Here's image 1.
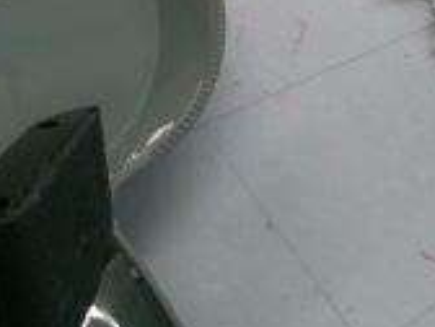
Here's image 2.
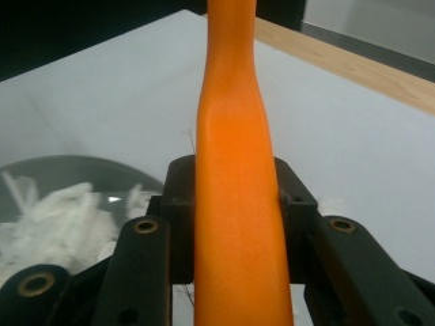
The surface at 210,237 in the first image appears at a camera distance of 6.7 in.
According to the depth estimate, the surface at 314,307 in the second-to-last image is 6.4 in from the camera.
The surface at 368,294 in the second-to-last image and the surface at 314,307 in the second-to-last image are 0.7 in apart.
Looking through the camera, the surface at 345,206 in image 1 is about 7.2 in away.
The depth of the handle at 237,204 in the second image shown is 3.1 in.
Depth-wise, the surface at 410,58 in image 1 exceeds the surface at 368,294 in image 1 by 2.3 in.
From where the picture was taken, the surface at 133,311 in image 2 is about 1.9 in away.
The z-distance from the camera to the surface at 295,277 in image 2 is 3.1 in.
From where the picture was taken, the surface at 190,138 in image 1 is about 7.4 in away.
